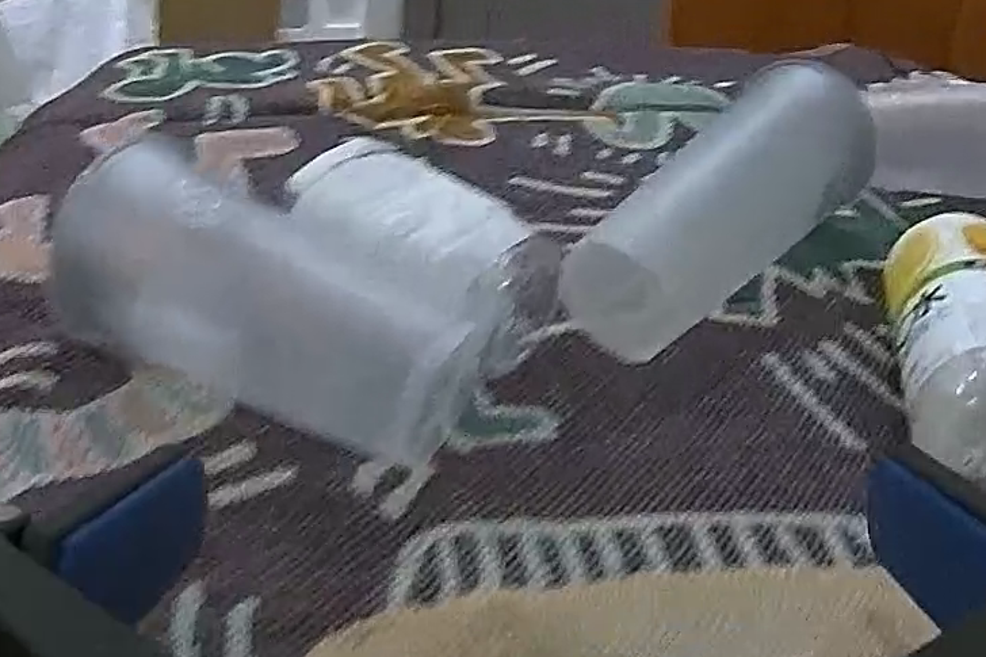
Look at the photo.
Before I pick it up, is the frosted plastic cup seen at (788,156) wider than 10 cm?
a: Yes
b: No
b
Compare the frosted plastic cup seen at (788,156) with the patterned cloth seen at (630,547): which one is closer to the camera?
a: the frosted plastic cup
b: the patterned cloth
b
